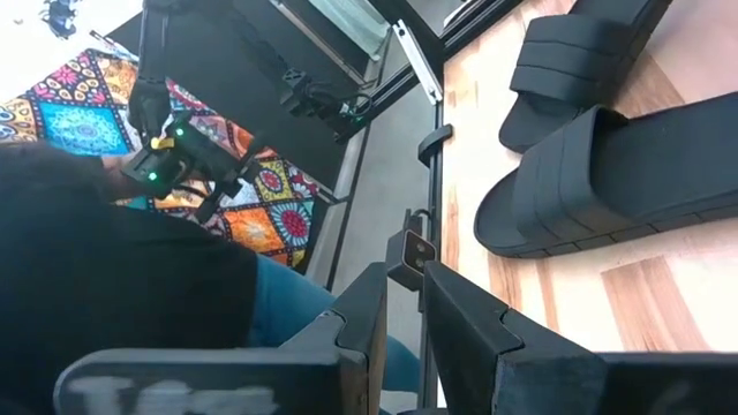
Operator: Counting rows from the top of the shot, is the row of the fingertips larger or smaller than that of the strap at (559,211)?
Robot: Larger.
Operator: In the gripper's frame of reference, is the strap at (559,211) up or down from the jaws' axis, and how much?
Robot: 3.4 cm down.
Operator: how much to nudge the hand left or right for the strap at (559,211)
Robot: 11.7 cm to the right.
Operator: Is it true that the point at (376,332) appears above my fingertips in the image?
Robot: No.
